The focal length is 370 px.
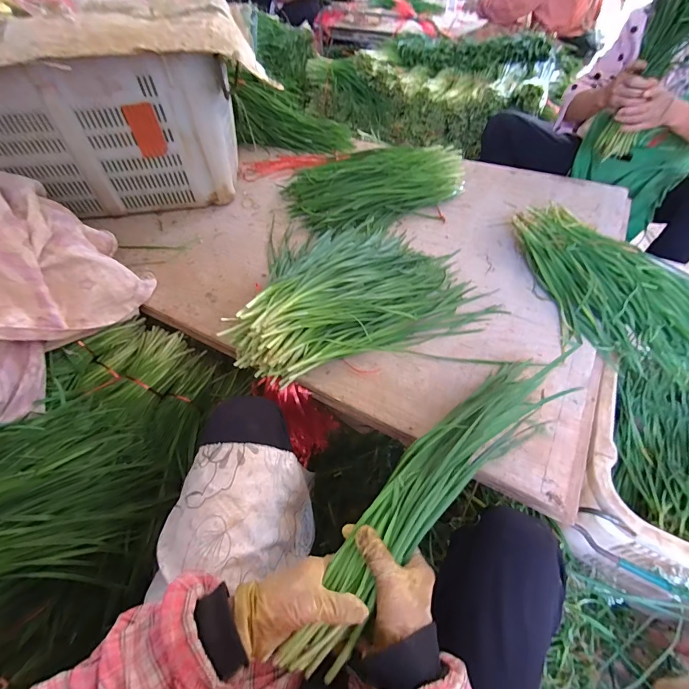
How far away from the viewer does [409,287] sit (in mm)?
704

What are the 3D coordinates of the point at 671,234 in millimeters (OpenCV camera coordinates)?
(852, -287, 960)

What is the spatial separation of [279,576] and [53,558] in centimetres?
40.9

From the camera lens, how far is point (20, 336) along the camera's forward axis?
0.563 metres

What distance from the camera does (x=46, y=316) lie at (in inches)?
23.32

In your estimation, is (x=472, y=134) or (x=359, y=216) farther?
(x=472, y=134)

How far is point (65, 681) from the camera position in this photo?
29.3 cm

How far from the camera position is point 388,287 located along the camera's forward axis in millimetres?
676

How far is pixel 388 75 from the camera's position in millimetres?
1487

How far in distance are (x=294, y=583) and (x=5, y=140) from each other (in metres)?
1.004

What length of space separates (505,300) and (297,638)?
2.012ft

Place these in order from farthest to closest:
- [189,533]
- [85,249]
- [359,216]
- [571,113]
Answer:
[571,113] > [359,216] > [85,249] > [189,533]

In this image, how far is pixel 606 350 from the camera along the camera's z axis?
2.037 feet

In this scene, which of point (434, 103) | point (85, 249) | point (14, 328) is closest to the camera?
point (14, 328)

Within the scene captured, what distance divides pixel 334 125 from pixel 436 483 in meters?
1.129

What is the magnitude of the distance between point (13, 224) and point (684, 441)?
128.5cm

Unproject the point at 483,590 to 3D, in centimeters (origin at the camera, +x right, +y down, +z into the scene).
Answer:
(14.9, 26.4, 39.7)

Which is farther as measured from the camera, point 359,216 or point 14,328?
point 359,216

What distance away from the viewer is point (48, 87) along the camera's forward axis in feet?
2.250

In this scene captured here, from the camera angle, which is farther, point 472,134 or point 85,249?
point 472,134

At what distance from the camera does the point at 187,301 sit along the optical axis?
28.18 inches

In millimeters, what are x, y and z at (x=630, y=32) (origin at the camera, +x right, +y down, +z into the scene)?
(721, -787, 931)

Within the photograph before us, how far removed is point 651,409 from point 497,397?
0.585 m
